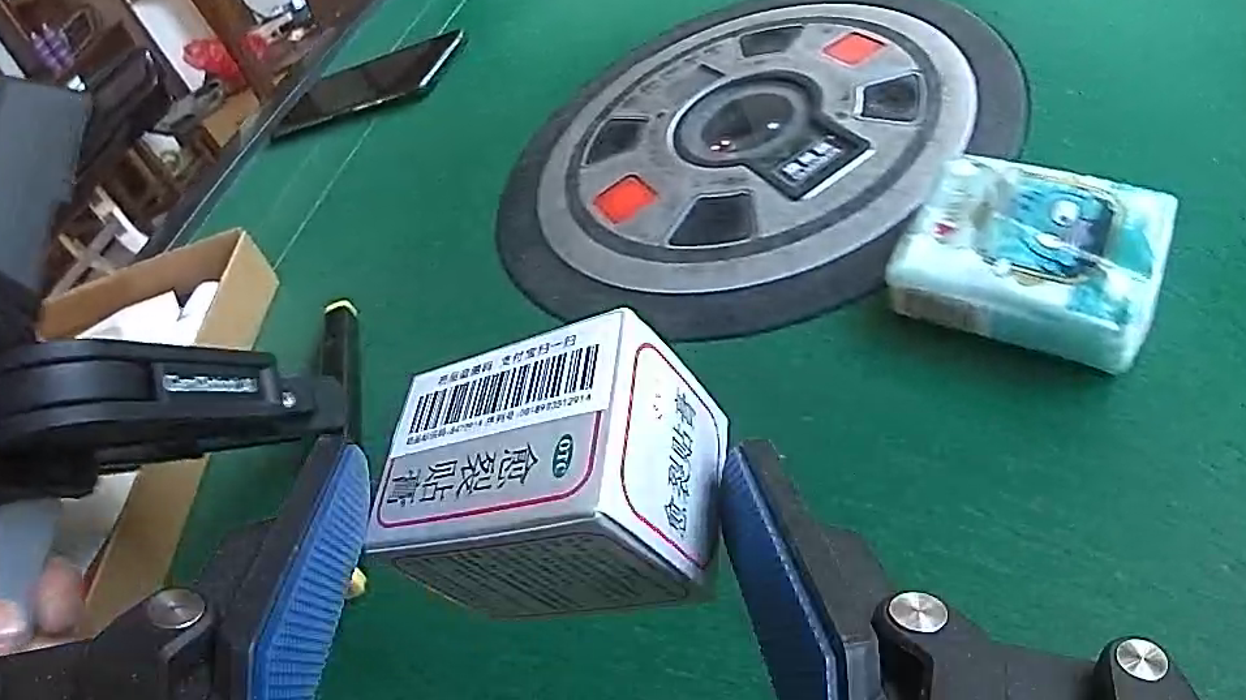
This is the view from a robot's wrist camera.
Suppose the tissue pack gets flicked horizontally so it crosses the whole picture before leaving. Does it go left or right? left
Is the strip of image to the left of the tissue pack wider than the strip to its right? yes
